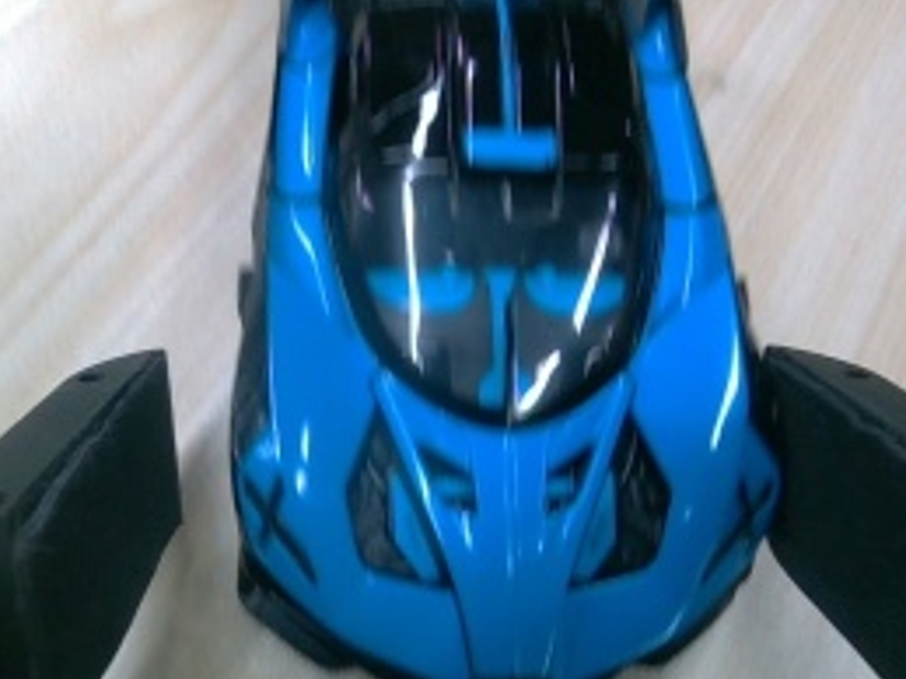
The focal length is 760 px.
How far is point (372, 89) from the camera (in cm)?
10.1
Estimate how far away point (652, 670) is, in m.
0.103
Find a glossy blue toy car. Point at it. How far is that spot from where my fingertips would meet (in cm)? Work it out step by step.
Where the fingertips would meet: pixel (453, 393), depth ≈ 11.4 cm
Glossy blue toy car: pixel (505, 463), depth ≈ 9.0 cm
Ahead = object depth - fingertip depth = 9.0 - 11.4 = -2.4 cm
Right of the fingertips ≈ 0.4 cm
Down from the fingertips ≈ 0.7 cm
Distance = √(ahead² + right² + down²) = √((-2.4)² + 0.4² + 0.7²) = 2.5 cm
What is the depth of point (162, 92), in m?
0.136
